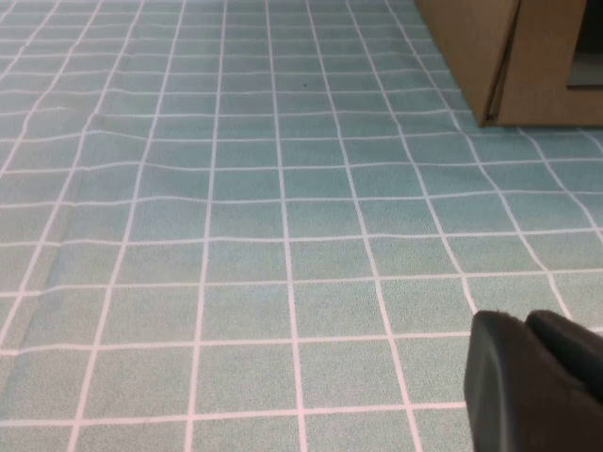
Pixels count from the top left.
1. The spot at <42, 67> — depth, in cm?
~53.9 centimeters
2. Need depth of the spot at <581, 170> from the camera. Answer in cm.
~41.6 centimeters
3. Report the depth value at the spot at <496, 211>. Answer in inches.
~14.9 inches
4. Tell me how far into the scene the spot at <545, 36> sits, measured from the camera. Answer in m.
~0.415 meters
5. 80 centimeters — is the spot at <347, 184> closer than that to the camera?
Yes
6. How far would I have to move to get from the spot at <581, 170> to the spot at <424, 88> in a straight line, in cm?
~15.9 centimeters
